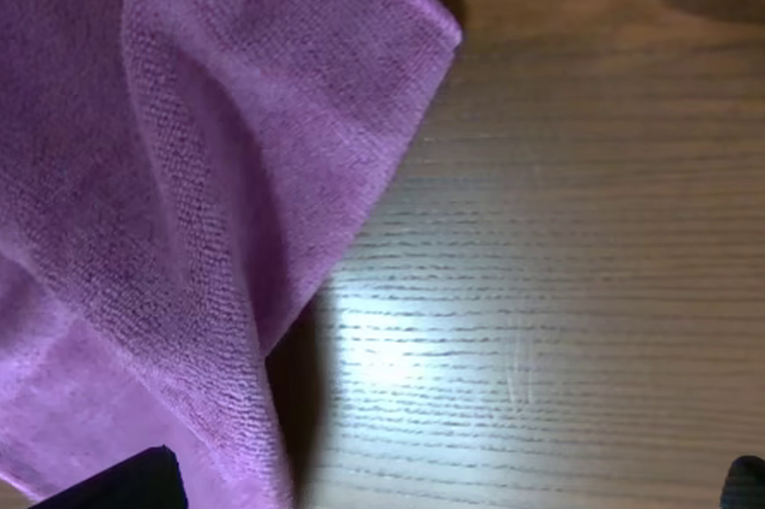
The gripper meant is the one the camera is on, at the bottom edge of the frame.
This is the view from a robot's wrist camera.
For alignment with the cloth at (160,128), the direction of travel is left.
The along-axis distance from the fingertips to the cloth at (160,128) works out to 81 millimeters.
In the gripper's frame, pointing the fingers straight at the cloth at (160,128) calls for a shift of 77 millimeters left and 49 millimeters up.
